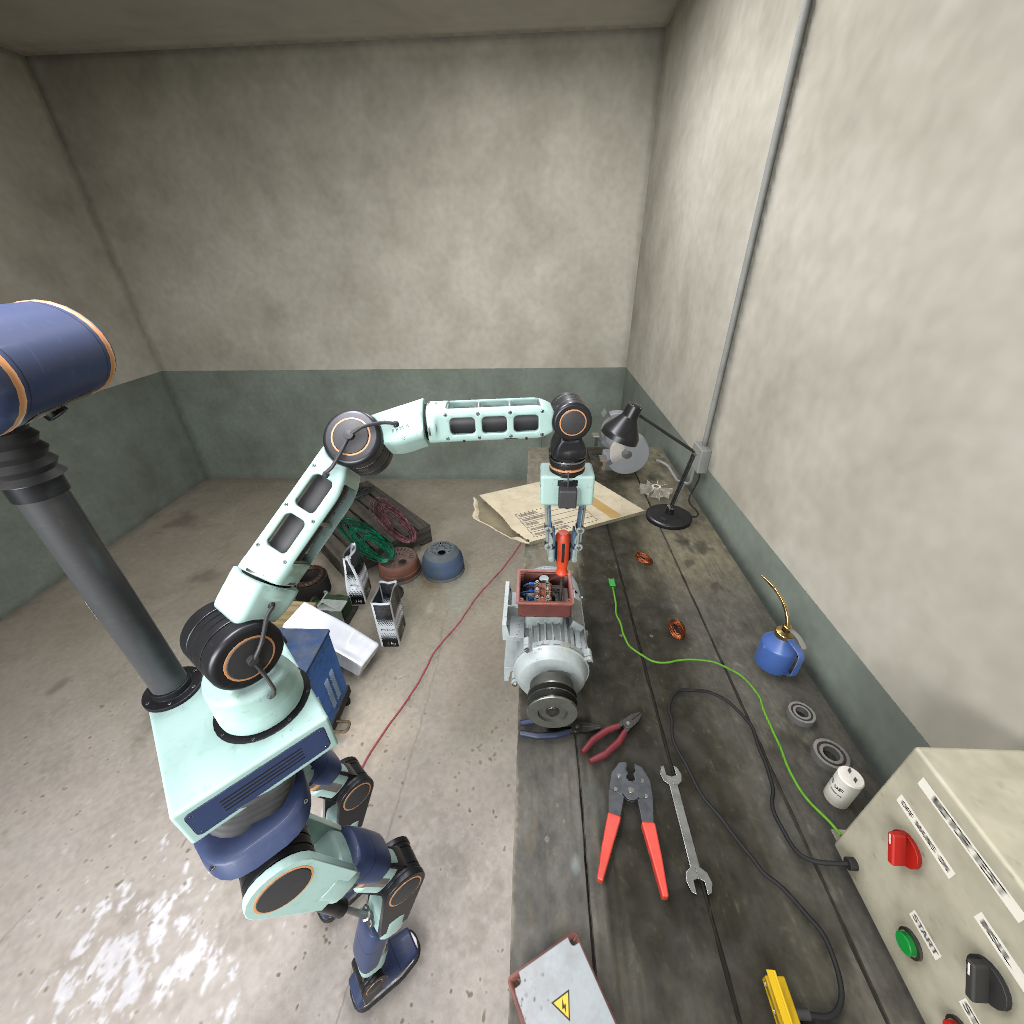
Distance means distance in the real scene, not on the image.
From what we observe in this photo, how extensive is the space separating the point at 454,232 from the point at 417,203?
0.275 meters

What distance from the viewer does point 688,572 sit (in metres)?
1.360

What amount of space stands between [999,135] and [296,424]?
3.844 m

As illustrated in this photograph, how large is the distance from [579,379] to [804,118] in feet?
7.083

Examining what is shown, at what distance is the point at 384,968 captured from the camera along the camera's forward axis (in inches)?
43.87

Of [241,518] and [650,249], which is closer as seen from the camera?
[650,249]

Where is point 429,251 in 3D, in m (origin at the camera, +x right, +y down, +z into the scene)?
(-0.553, -1.746, 2.849)

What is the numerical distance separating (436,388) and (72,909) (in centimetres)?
306.9

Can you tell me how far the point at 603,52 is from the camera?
232.5 centimetres

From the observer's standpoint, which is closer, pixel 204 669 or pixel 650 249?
pixel 204 669

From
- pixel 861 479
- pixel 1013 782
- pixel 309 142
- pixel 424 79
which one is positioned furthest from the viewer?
pixel 309 142

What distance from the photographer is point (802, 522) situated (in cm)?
108.9

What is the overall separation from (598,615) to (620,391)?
2472mm

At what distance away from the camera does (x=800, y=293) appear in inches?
43.49

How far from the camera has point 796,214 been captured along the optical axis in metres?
1.124

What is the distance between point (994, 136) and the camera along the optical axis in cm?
64.1

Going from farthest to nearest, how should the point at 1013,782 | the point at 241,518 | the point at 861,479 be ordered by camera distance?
the point at 241,518 > the point at 861,479 > the point at 1013,782

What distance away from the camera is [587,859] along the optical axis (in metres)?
0.722

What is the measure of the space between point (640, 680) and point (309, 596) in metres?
1.969

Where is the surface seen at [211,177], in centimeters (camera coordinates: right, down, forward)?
(-190.4, -211.9, 269.2)

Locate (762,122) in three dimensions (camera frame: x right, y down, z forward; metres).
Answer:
(0.764, -1.188, 1.296)

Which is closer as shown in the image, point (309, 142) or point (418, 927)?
point (418, 927)

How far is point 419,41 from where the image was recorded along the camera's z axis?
2.335 meters
